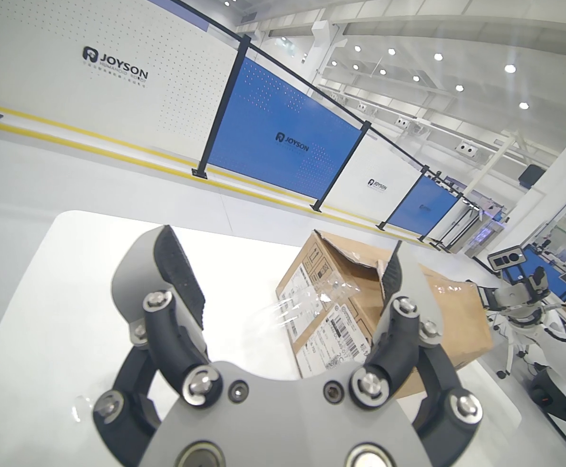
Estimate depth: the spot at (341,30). 554.5 centimeters
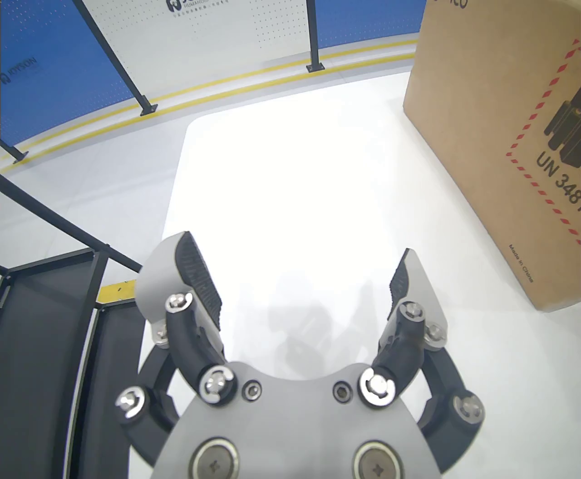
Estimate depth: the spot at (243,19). 145.1 centimeters
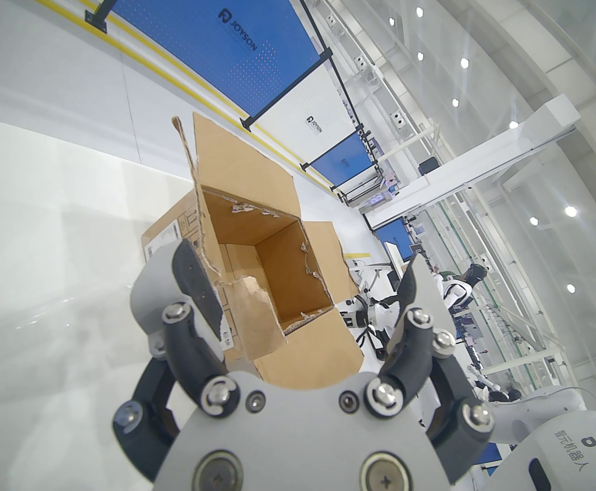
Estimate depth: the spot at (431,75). 650.7 centimeters
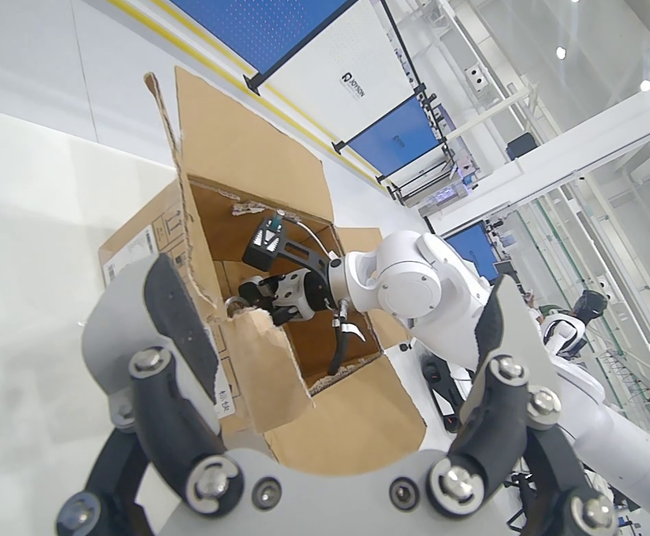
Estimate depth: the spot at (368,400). 42.5 centimeters
